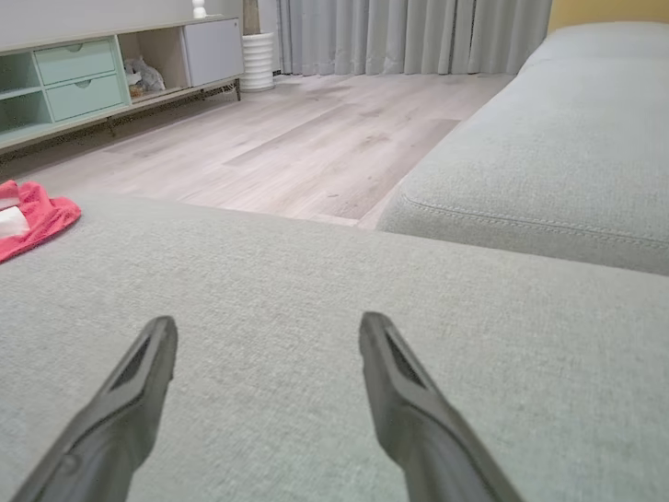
1. Which is closest to the camera between point 372,40 and point 470,355?
Point 470,355
2. Along the optical axis, what's the offset from point 643,87 to point 159,114? Give it in centimetres.
189.4 centimeters
3. From where this photo was taken, how far away is point 627,102? Give it in centimetres.
78.1 centimeters
4. Please tell me the depth of point 563,463 as seen from the camera. Give it in centimetres.
18.1 centimeters
5. Check whether the distance from the camera to point 322,5 is below 300 centimeters. Write 1 for yes and 0 for no.
0
